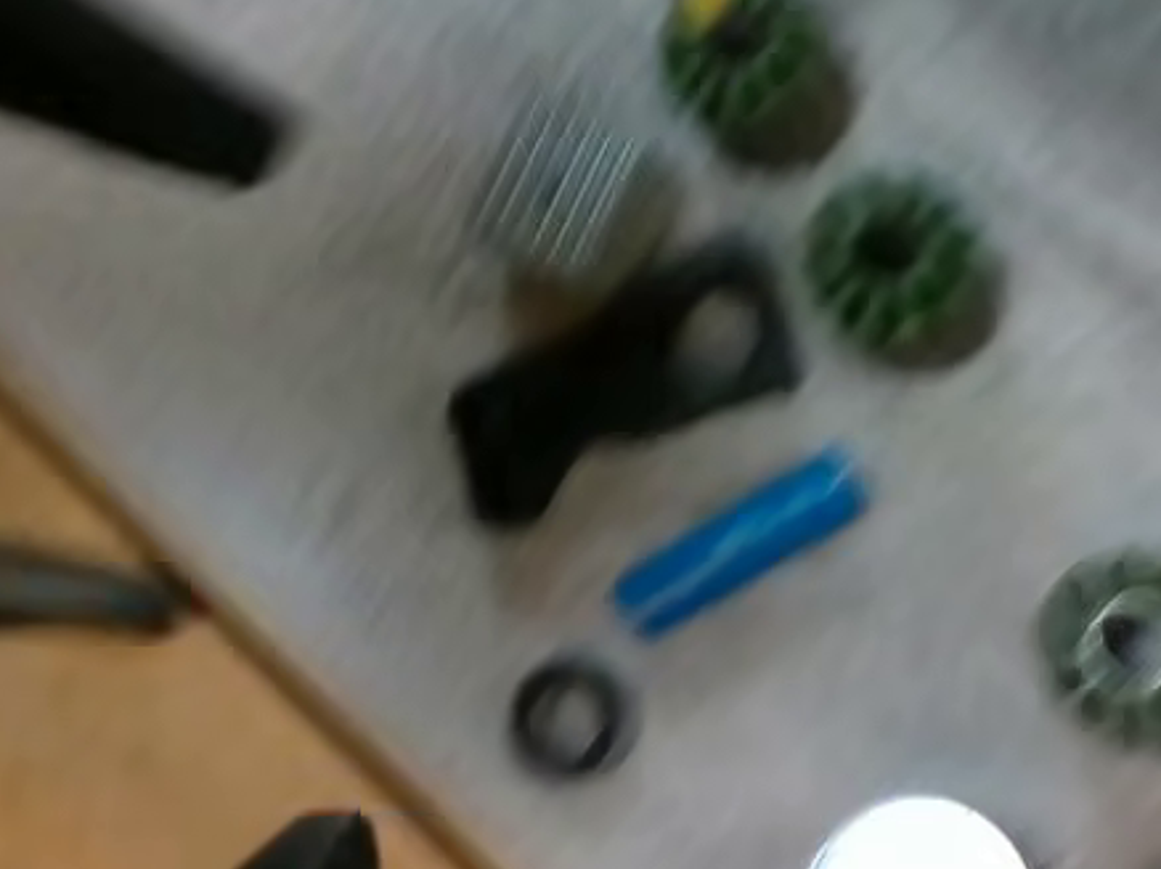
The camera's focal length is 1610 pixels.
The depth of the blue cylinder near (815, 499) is 37.9 centimetres.
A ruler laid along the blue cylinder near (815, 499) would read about 6.6 centimetres.
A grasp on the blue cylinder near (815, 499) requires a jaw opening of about 1.8 centimetres.
